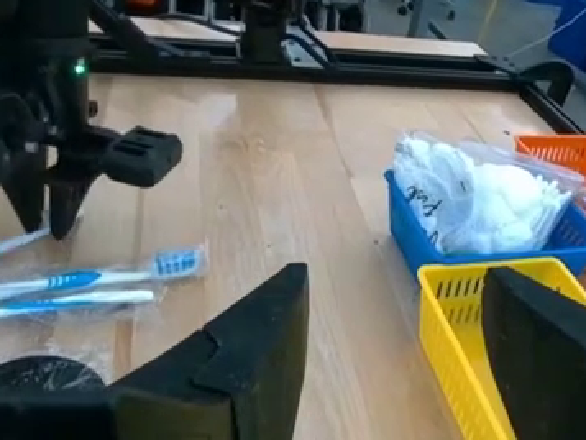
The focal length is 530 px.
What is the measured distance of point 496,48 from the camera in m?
3.079

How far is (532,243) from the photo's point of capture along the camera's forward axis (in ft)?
1.284

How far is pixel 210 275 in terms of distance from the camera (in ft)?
1.314

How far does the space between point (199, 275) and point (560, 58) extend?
3459mm

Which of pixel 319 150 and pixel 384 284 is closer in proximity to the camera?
pixel 384 284

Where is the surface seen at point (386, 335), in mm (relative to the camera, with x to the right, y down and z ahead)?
(66, 81, 372)

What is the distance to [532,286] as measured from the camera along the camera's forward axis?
0.089 meters

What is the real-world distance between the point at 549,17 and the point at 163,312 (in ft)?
13.790

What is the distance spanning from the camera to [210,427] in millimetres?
54

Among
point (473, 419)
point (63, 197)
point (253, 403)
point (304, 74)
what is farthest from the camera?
point (304, 74)

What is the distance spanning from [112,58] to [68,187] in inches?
11.68

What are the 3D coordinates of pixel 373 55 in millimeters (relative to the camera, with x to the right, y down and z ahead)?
(112, -229, 722)

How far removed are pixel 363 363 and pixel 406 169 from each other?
15.0cm

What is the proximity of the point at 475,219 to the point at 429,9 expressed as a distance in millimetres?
2440

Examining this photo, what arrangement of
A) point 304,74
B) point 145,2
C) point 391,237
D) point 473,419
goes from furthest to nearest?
point 145,2, point 304,74, point 391,237, point 473,419

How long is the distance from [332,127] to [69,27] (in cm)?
32.1

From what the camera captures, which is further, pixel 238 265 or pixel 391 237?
pixel 391 237

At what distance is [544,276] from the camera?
1.205 ft

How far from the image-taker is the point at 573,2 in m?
3.047

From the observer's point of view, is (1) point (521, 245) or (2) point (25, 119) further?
(1) point (521, 245)

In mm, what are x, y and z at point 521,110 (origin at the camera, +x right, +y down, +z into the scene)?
(307, -147, 684)

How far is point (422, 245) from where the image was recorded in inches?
15.15

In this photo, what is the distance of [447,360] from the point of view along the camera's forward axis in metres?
0.318
